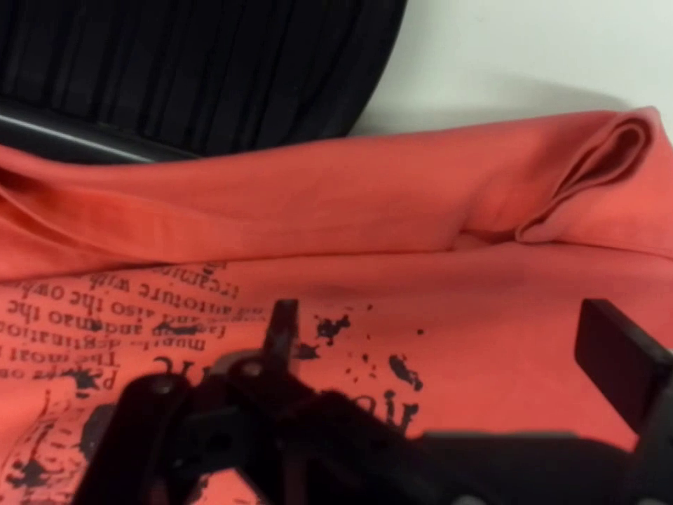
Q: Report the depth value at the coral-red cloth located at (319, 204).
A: Approximately 16.5 centimetres.
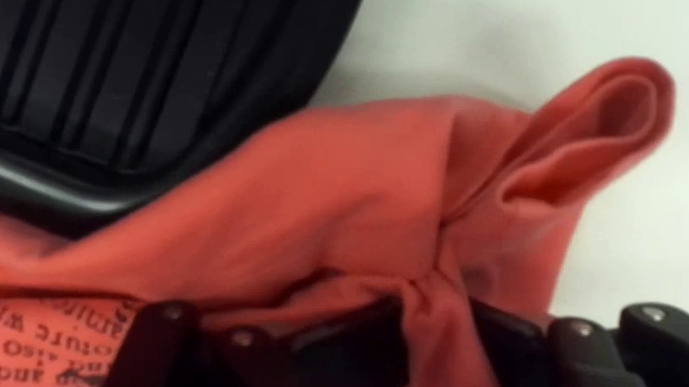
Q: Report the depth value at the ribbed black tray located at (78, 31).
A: Approximately 15.8 centimetres.
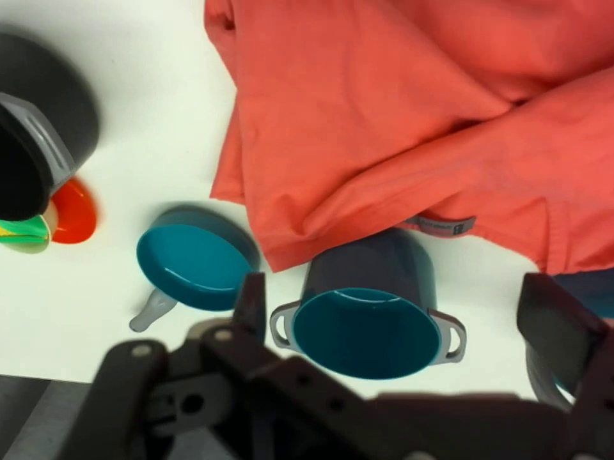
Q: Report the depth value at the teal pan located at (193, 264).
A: Approximately 46.6 centimetres.
